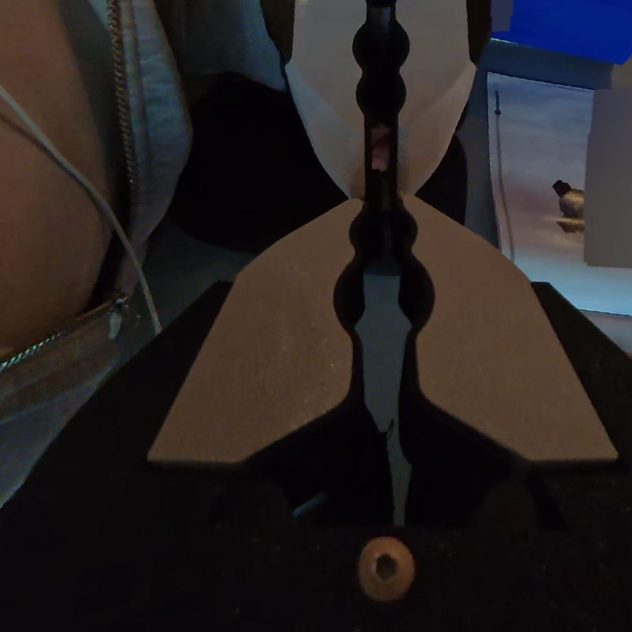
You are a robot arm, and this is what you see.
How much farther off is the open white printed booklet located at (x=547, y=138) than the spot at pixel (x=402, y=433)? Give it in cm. 8.5 centimeters
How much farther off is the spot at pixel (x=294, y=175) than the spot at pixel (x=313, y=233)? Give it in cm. 18.4 centimeters
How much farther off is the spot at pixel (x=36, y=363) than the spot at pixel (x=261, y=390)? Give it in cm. 7.8 centimeters
